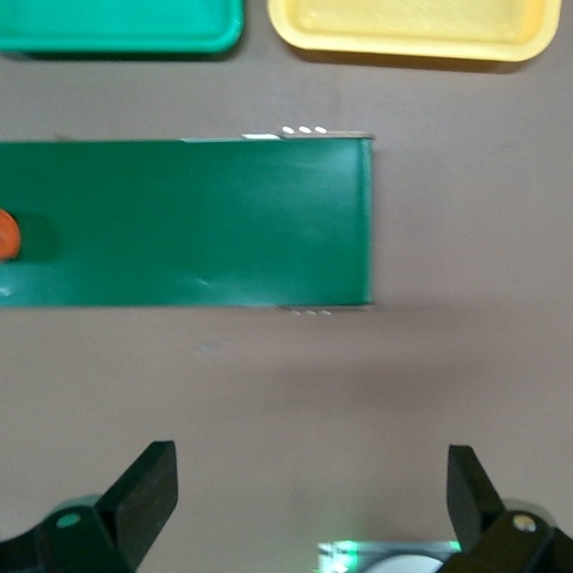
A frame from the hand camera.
Q1. How far is the shallow green plastic tray located at (180,26) in front of your fingers, counting only the direction they point?
Options: 57.3cm | 31.5cm
A1. 31.5cm

Q2. What lateral and vertical jog brings the TCP onto the line toward the shallow green plastic tray located at (180,26)?
Options: 14.7cm to the left, then 27.9cm up | 14.7cm to the right, then 27.9cm up | 14.7cm to the right, then 27.9cm down | 14.7cm to the left, then 27.9cm down
A2. 14.7cm to the left, then 27.9cm up

